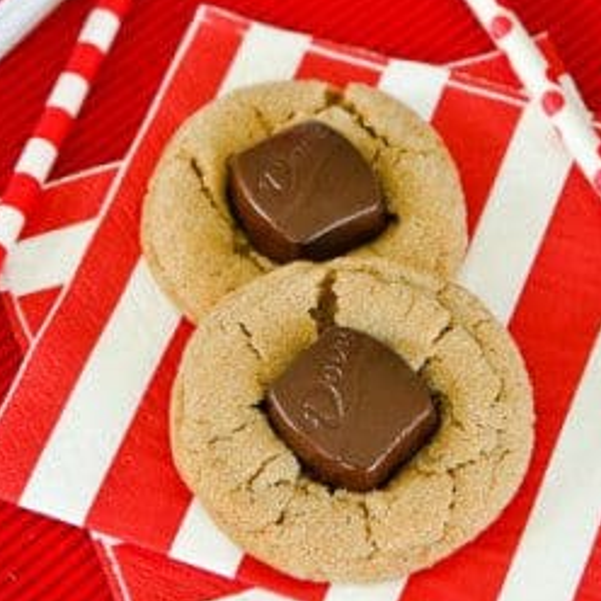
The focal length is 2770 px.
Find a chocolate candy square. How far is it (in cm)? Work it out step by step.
Location: (352, 410)
Opposite edges: (284, 371), (418, 449)
Apparent size = √((418 − 284)² + (449 − 371)²) = 155 px
Real size ≈ 2.9 cm
Distance from the camera = focal length × real size ÷ apparent size = 2770 × 2.9 ÷ 155 = 51.8 cm
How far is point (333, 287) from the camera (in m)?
0.535
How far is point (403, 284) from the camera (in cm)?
53.7
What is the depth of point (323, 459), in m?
0.521
